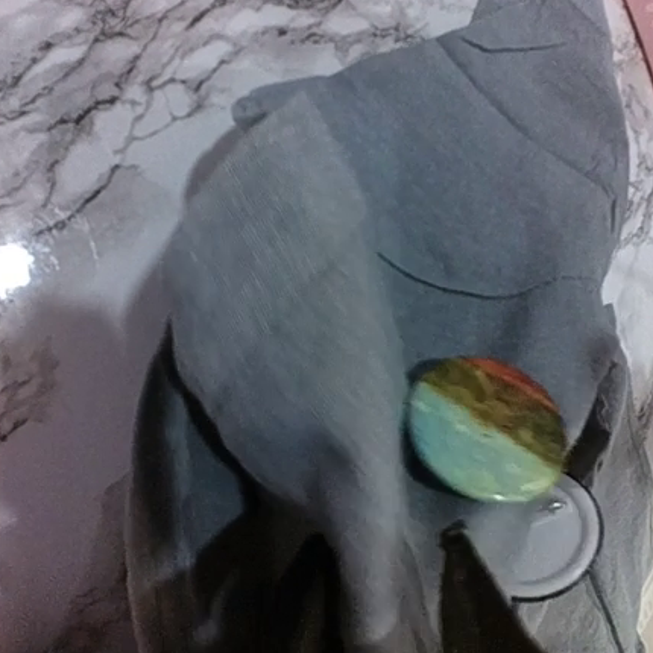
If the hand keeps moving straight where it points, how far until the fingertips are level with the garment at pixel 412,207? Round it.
About 5 in.
